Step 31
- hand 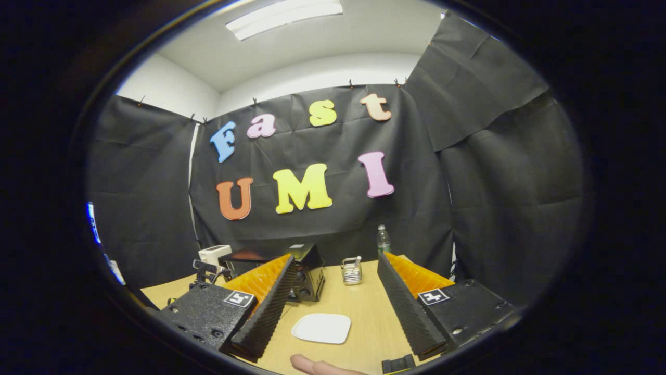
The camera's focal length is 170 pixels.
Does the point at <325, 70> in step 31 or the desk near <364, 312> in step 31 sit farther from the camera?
The more distant is the point at <325, 70> in step 31.
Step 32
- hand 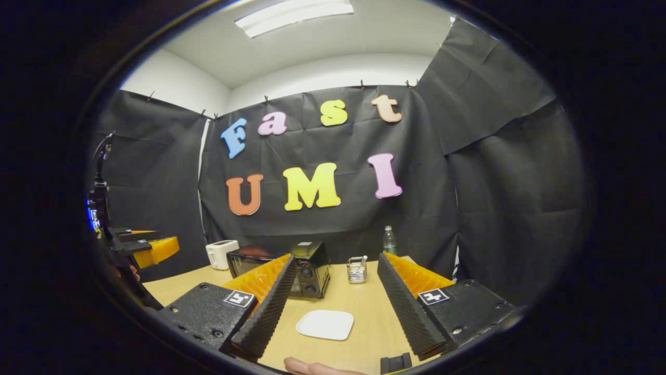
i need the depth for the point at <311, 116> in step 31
About 1087 mm from the camera.
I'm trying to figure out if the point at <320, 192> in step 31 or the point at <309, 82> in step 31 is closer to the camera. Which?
That would be the point at <320, 192> in step 31.
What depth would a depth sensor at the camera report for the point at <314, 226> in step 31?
I'd say 947 mm.
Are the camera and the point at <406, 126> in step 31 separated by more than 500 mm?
Yes
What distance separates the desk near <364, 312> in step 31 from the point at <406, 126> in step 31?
Straight line: 1167 mm.
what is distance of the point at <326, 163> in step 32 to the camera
Looks like 1044 mm.
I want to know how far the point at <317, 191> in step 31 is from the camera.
The camera is 991 mm from the point at <317, 191> in step 31.
